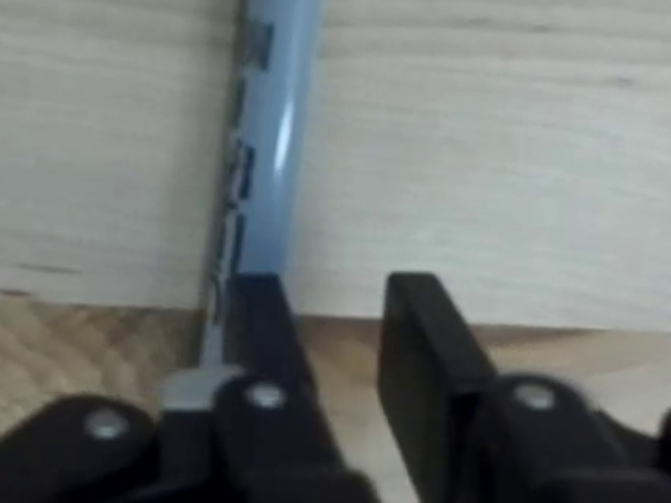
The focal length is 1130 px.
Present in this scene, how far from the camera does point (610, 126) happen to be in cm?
20.0

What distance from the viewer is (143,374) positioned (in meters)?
0.183

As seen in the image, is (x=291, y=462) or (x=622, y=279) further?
(x=622, y=279)

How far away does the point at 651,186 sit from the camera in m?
0.206

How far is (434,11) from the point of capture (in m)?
0.184

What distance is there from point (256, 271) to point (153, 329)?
0.071 ft

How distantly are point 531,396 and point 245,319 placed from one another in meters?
0.039

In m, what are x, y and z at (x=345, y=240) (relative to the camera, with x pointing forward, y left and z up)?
(0.189, -0.001, 0.002)

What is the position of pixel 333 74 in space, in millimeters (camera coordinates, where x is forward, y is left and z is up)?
(181, 1, 28)

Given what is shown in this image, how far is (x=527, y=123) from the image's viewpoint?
0.195 metres

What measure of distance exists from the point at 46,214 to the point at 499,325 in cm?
8.1

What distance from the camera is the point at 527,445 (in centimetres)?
12.4

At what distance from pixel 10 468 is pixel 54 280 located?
69 millimetres

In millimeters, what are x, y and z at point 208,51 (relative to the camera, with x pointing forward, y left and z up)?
(173, 20, 31)

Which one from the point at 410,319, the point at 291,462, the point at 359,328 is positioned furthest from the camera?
the point at 359,328

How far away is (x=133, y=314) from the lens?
18.0 centimetres

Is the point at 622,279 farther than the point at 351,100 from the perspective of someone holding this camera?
Yes

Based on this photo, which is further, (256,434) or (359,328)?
(359,328)

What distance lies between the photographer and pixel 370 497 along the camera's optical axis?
0.340 ft

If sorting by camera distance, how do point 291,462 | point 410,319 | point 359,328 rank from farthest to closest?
point 359,328, point 410,319, point 291,462

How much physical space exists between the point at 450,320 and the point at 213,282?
0.042 metres

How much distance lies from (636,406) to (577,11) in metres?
0.073

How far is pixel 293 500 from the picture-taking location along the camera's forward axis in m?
0.101
